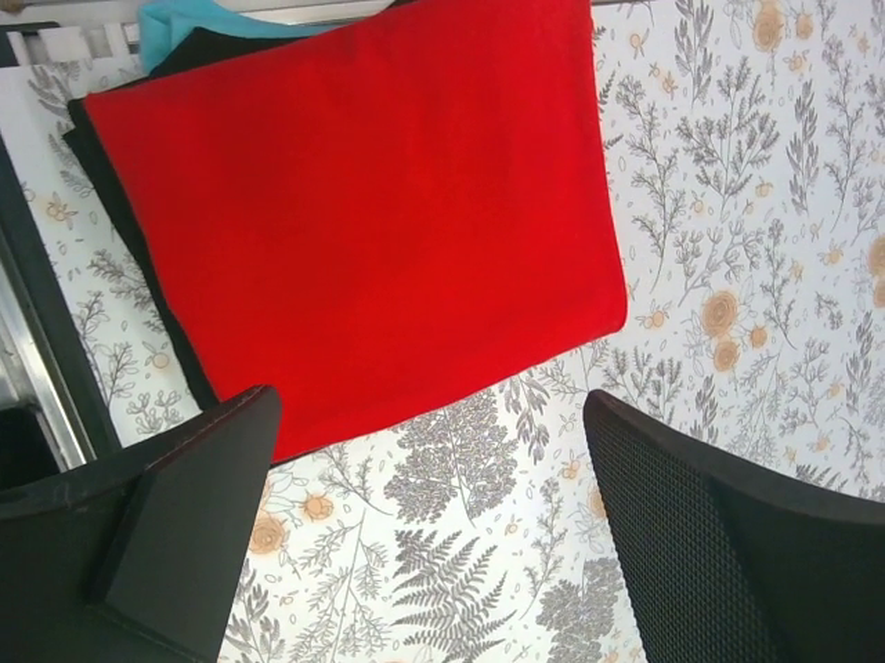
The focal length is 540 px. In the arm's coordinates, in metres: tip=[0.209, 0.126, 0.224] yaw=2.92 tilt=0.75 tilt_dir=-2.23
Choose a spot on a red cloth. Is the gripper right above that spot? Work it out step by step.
Red cloth: at (369, 199)
Spot straight below the gripper: (324, 316)
Error right in the image ≈ 0.024 m
Error up in the image ≈ 0.060 m
Image right, in the arm's axes = (cos(yaw), sin(yaw)) = (cos(2.92), sin(2.92)) = (-0.976, 0.220)
Image up, in the arm's axes = (-sin(yaw), cos(yaw)) = (-0.220, -0.976)
Move = error right · image right + error up · image up = 0.024 · (-0.976, 0.220) + 0.060 · (-0.220, -0.976) = (-0.037, -0.053) m
Goal = tip + move = (0.209, 0.126) + (-0.037, -0.053) = (0.172, 0.073) m
Distance to move = √((-0.037)² + (-0.053)²) = 0.065 m
Lined up (within 0.02 m)? 0.065 ≥ 0.02, so no
